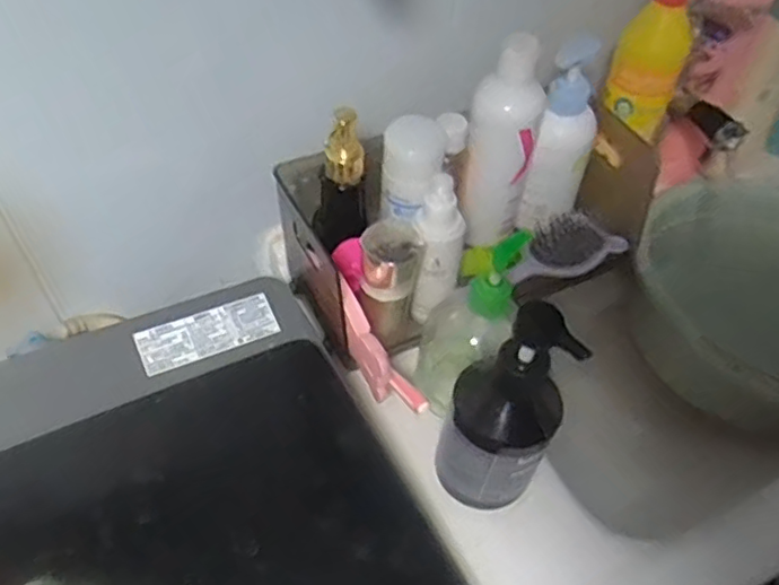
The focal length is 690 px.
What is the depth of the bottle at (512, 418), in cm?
48.6
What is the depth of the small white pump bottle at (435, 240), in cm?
57.3
